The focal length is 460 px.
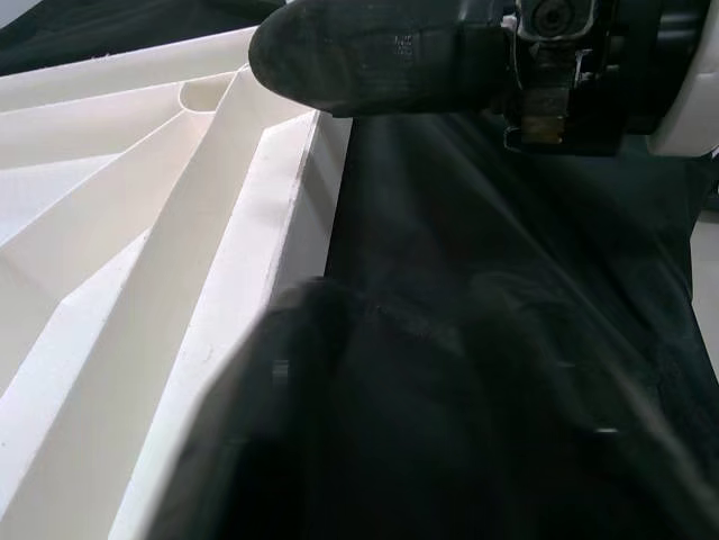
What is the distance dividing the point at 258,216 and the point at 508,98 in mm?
72

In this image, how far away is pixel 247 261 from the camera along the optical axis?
11.8 centimetres

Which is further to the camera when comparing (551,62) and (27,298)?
(27,298)

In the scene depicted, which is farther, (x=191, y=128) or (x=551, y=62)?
(x=191, y=128)

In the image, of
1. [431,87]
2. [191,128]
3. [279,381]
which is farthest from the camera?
[191,128]

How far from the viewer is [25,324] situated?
13.3cm

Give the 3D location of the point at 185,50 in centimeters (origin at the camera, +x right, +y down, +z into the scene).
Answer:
(-6.8, -8.6, 17.9)

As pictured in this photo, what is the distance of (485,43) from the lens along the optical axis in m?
0.095

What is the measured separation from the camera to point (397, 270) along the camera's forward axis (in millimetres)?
138

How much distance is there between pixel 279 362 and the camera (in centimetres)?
7.5

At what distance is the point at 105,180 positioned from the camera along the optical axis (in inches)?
5.93

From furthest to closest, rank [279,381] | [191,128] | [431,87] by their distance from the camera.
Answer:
[191,128] > [431,87] > [279,381]

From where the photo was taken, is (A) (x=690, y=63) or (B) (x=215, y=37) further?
(B) (x=215, y=37)

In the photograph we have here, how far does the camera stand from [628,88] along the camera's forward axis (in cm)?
9.4

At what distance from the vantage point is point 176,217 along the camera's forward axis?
0.128m

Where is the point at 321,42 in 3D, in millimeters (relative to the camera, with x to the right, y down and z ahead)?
(-8, -48, 97)

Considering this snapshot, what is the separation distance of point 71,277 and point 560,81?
14.8 centimetres

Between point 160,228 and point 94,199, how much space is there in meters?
0.037

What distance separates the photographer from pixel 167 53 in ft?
0.609

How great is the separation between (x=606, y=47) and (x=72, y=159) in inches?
7.78

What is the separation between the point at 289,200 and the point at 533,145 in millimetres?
65

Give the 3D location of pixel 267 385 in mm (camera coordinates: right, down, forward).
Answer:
(-14, 18, 71)
